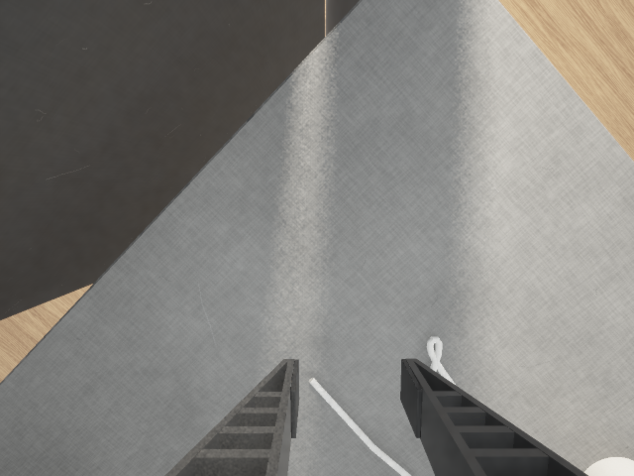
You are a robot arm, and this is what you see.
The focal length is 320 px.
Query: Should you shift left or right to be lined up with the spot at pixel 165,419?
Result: The answer is left.
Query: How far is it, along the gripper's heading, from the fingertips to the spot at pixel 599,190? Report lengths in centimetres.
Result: Close to 13.1 centimetres.
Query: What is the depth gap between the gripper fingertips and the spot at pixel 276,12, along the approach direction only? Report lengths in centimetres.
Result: I'd say 29.8 centimetres.
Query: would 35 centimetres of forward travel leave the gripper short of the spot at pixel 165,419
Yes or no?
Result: No
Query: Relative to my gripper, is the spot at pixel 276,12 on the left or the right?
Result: For the spot at pixel 276,12, it's left.
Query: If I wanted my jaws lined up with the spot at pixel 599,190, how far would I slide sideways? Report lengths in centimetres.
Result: 18.6 centimetres right, roughly.
